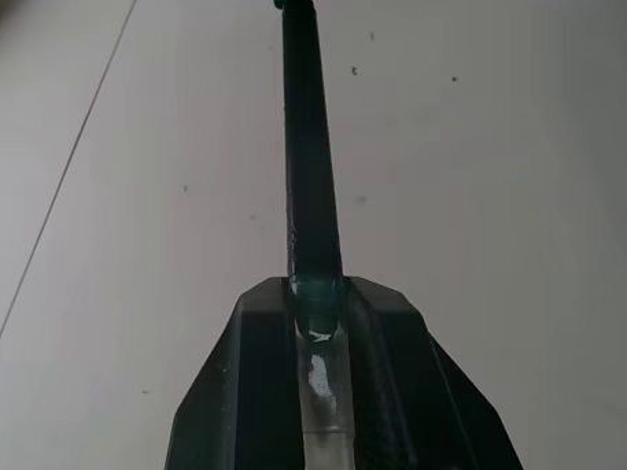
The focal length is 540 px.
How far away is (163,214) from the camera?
24.3cm

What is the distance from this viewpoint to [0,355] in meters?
0.238

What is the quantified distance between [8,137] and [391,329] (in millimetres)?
355

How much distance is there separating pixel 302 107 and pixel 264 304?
49mm

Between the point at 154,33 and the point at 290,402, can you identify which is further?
the point at 154,33

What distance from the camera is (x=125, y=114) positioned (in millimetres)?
302

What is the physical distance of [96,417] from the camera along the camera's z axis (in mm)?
197

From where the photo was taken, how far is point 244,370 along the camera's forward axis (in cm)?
6.8

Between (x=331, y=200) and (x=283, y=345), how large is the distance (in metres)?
0.041

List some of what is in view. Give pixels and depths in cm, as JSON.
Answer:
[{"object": "near-black marker", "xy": [306, 156], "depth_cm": 10.9}]

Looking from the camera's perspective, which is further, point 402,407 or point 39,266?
point 39,266

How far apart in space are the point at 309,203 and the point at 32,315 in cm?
19.7

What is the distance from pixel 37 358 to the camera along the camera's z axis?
0.745 ft

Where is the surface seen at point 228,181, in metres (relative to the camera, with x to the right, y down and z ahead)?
(-0.038, -0.023, 0.237)

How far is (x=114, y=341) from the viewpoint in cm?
21.4

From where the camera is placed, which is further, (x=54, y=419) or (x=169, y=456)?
(x=54, y=419)

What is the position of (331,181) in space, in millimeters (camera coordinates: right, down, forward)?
(3, -10, 107)

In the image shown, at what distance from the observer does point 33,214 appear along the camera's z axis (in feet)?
0.945
